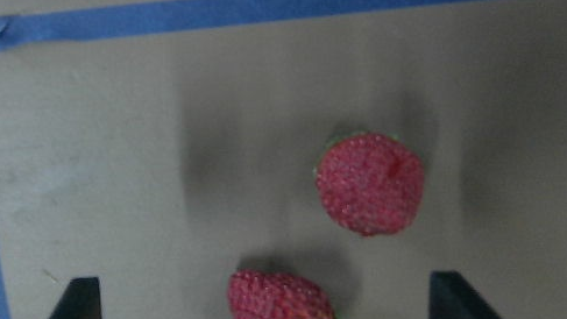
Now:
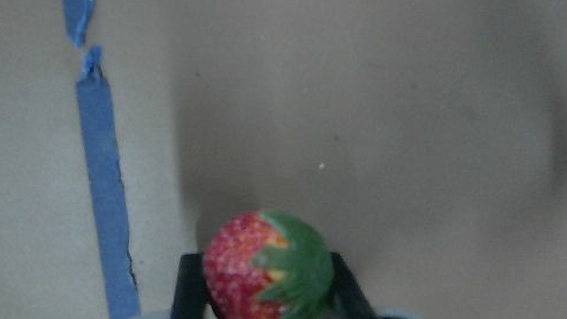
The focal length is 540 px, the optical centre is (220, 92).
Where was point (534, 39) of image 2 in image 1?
out of view
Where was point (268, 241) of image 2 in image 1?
out of view
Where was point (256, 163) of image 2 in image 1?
out of view
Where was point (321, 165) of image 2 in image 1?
out of view
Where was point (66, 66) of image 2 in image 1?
out of view
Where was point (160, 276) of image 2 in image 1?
out of view
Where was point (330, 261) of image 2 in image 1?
on the gripper
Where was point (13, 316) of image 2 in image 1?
out of view
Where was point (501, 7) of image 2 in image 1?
out of view
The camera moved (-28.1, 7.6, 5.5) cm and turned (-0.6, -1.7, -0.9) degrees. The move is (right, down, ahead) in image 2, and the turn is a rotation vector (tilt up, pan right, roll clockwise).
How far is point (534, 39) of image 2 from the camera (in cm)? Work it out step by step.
Match in image 1: out of view, so can't triangulate
Depth ≈ 14.1 cm
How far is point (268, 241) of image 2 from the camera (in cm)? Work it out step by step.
Match in image 1: out of view, so can't triangulate
Depth ≈ 13.9 cm
